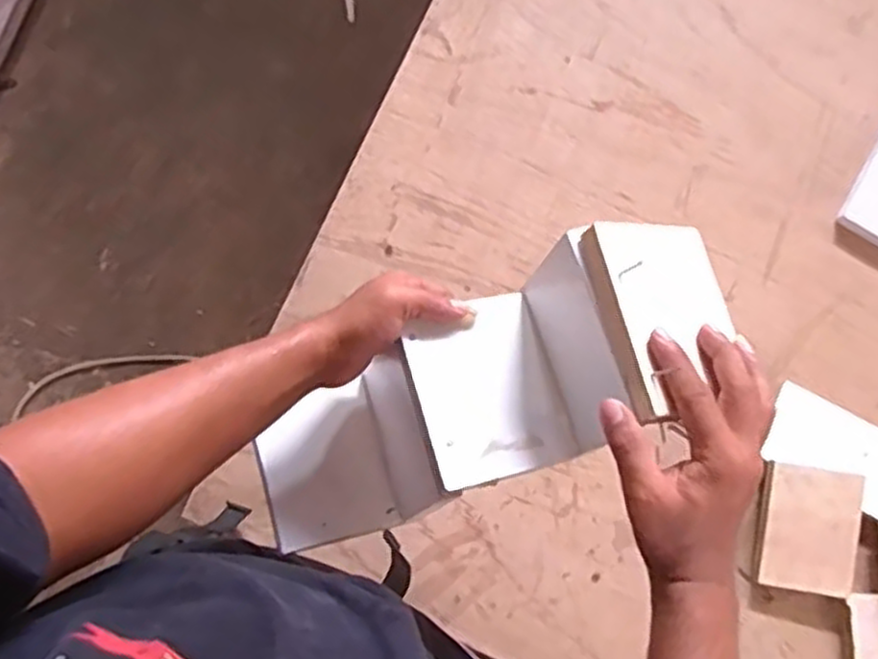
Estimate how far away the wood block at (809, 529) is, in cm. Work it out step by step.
Opposite edges: (817, 468), (799, 591)
Actual span ≈ 12.8 cm
Apparent span = √((817 − 799)² + (591 − 468)²) = 124 px
Focal length ≈ 770 px
Depth = focal length × actual span / apparent span = 770 × 12.8 / 124 = 79.5 cm
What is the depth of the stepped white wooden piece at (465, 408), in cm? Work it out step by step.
Opposite edges: (260, 472), (719, 287)
Actual span ≈ 37.5 cm
Apparent span = √((719 − 260)² + (472 − 287)²) = 495 px
Depth = focal length × actual span / apparent span = 770 × 37.5 / 495 = 58.3 cm
